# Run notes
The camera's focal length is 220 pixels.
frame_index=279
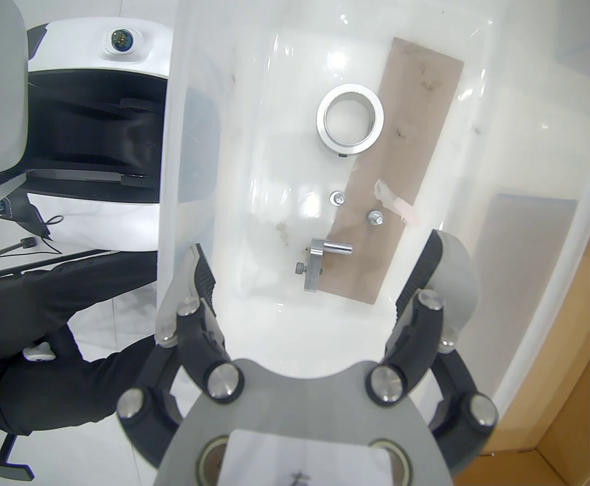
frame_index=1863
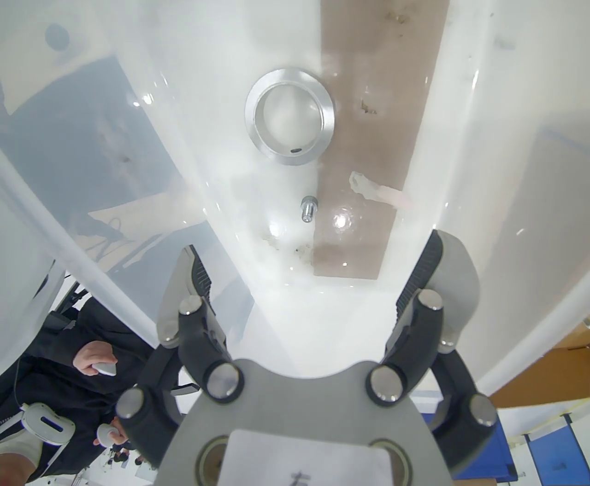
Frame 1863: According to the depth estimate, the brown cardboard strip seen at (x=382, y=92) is 11.9 centimetres from the camera.
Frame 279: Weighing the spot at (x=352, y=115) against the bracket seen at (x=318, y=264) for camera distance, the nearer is the spot at (x=352, y=115).
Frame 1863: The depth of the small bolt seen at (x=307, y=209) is 15.6 centimetres.
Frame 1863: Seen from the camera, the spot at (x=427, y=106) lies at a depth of 12.1 centimetres.
